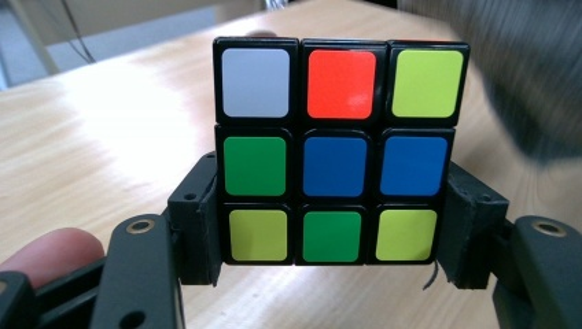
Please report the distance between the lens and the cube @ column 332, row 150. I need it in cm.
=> 8.0 cm
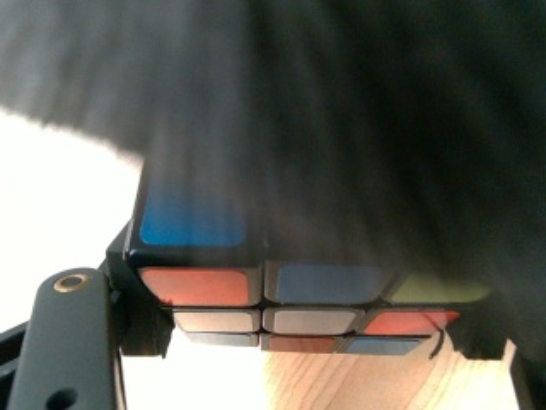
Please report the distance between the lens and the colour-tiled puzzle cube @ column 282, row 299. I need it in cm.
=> 7.6 cm
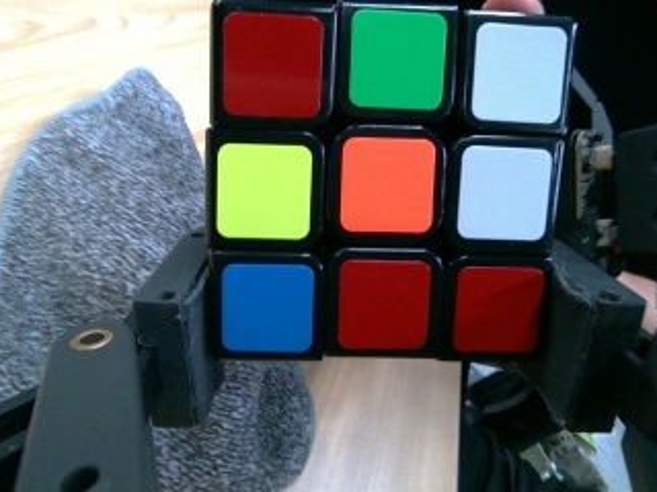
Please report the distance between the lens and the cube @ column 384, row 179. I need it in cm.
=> 8.0 cm
